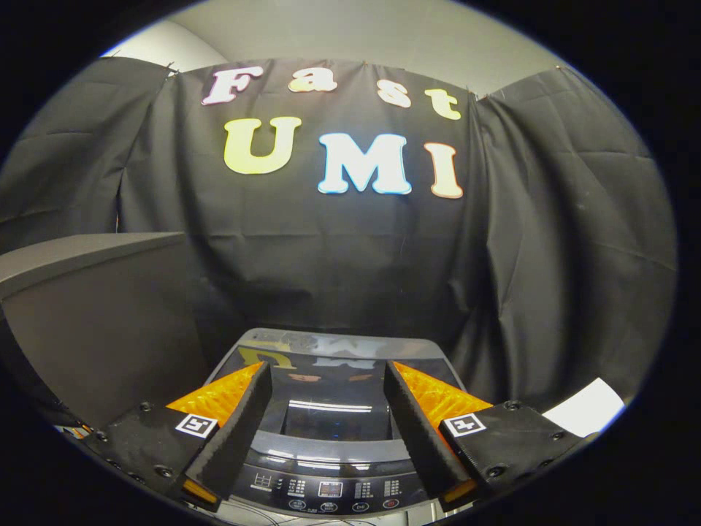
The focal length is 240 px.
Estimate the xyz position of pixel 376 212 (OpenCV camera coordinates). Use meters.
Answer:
(0.099, -0.219, 0.880)

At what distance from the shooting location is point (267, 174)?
0.82m

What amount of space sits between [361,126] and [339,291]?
784mm

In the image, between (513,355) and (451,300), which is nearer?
(513,355)

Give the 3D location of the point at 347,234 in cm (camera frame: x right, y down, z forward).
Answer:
(-1.1, -12.2, 87.2)

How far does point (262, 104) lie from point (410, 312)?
4.057ft

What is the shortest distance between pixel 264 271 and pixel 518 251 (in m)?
0.99

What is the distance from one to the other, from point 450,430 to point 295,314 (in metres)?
0.88

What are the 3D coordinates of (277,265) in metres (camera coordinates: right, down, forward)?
(-0.264, 0.009, 0.843)

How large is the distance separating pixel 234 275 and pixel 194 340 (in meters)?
0.54

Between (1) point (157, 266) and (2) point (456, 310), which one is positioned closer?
(1) point (157, 266)

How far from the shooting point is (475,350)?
904 millimetres

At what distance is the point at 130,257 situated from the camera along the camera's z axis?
19.2cm

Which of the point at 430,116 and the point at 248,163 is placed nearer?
the point at 248,163

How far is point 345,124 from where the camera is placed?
84.6 centimetres

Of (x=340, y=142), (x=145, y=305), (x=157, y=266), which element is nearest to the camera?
(x=145, y=305)

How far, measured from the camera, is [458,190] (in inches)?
36.90

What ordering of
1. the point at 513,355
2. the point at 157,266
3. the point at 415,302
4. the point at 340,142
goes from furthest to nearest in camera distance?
the point at 415,302 > the point at 340,142 > the point at 513,355 > the point at 157,266

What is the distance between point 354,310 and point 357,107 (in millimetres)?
1002

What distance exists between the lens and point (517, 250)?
0.78m

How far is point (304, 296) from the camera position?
2.875 ft

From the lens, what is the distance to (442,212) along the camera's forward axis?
3.068 ft

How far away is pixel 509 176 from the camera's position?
84.0cm
